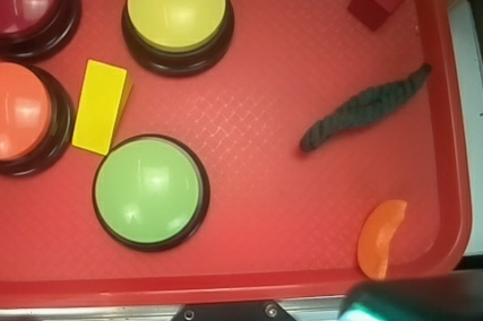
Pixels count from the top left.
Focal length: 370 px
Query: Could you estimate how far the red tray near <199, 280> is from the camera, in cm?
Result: ~29 cm.
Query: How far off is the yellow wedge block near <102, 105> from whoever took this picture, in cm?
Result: ~29 cm.
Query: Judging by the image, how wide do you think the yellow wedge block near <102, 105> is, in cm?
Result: ~4 cm.
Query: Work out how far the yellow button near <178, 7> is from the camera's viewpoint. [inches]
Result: ~11 in.
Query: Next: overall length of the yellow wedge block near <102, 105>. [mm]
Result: ~68 mm.
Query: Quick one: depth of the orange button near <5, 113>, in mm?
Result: ~264 mm.
